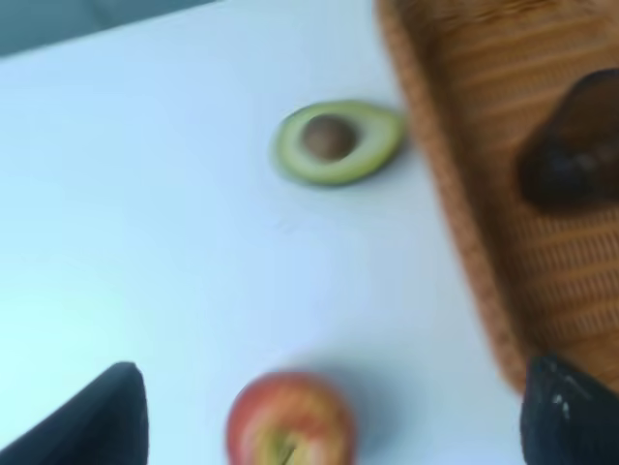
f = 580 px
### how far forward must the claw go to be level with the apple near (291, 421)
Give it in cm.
15

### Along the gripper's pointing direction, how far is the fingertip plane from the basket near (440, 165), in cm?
23

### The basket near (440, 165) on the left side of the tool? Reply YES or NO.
NO.

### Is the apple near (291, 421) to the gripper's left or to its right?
left

